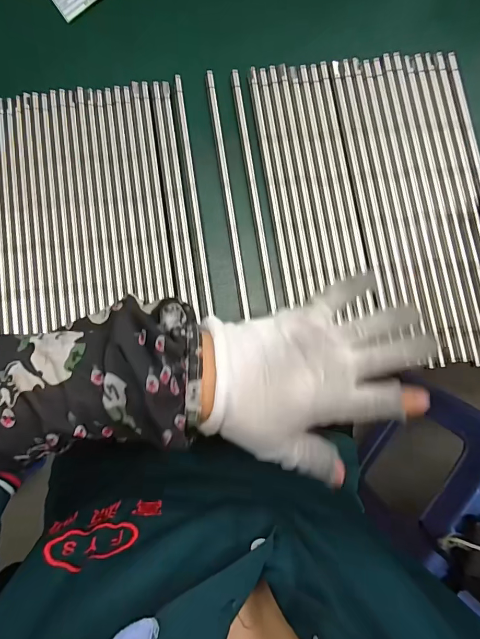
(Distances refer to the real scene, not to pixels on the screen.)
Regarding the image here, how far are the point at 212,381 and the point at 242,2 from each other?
0.34 m

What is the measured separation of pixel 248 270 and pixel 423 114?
182mm

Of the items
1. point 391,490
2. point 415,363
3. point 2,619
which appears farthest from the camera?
point 391,490

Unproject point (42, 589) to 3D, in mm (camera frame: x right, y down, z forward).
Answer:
(-91, 123, 177)

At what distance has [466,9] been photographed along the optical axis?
0.971 feet

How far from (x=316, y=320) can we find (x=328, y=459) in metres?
0.09

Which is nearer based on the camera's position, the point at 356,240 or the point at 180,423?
the point at 180,423

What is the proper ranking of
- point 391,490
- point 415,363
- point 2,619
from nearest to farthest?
point 2,619, point 415,363, point 391,490

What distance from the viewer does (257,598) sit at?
212mm

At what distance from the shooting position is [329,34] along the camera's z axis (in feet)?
1.04

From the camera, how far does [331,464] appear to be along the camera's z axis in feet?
0.80

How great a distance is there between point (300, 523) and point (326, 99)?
12.23 inches

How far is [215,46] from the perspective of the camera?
0.31 m

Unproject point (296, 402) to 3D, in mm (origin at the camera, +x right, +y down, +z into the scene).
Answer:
(34, 49, 228)

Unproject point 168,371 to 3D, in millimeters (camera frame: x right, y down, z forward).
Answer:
(-37, 27, 195)

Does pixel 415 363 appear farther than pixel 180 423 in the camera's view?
Yes

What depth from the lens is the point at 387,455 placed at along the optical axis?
1.01 metres

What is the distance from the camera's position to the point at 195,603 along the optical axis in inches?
6.34

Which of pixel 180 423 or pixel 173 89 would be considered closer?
pixel 180 423

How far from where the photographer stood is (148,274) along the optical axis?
1.096ft

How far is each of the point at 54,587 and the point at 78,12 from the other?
422 mm

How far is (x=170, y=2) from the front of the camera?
306 millimetres

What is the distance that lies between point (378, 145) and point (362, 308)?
0.422 ft
